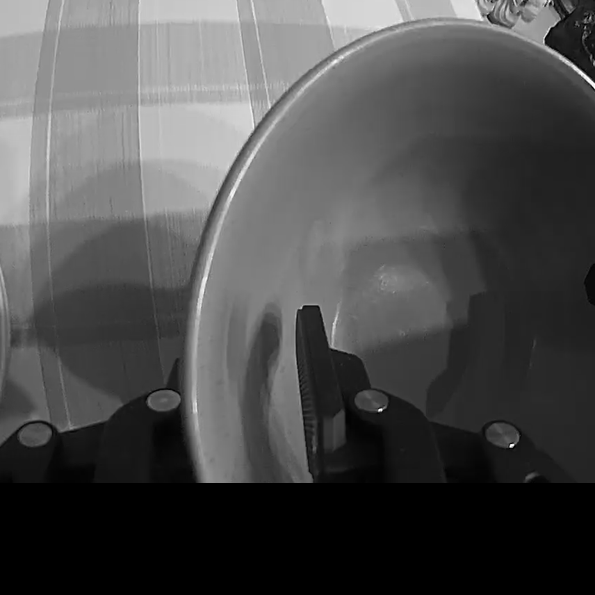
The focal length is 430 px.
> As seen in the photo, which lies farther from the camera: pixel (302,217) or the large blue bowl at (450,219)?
the large blue bowl at (450,219)
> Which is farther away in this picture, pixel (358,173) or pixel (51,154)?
pixel (51,154)
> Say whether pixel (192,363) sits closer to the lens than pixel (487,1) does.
yep
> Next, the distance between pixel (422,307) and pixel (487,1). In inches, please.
45 in
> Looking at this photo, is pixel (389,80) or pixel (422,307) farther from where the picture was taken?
pixel (422,307)
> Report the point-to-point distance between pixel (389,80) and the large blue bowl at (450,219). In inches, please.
3 in
